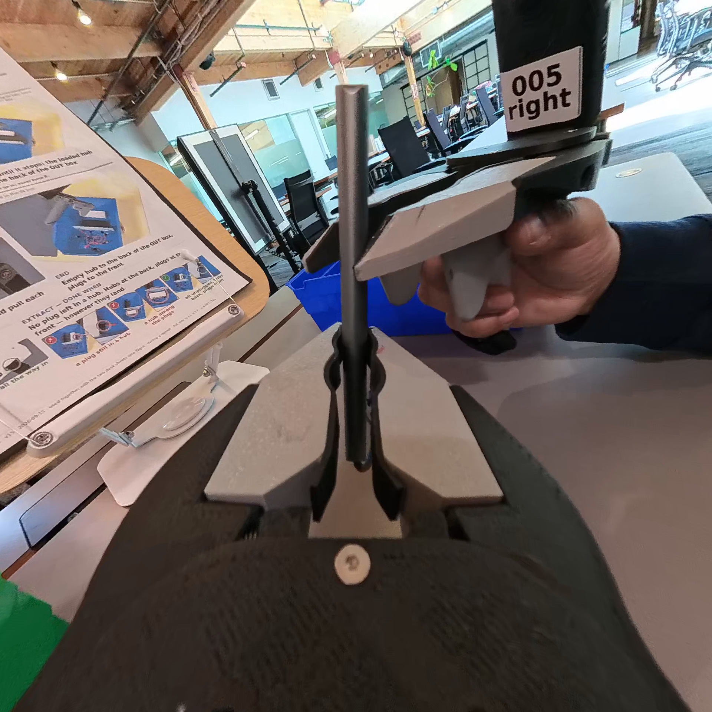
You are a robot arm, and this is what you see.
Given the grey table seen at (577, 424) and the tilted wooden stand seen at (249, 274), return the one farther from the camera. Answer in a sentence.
I'd go with the tilted wooden stand.

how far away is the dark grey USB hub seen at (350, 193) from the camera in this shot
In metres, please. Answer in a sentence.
It's about 0.094 m away.

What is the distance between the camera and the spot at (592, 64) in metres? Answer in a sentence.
The spot at (592, 64) sits about 0.140 m away.

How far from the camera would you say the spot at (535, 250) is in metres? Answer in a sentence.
The camera is 0.148 m from the spot at (535, 250).

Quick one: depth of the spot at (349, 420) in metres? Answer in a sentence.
It's roughly 0.133 m from the lens.

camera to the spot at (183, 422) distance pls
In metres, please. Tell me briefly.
Roughly 0.398 m from the viewpoint.

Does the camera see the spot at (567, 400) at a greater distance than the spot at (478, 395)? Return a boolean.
False

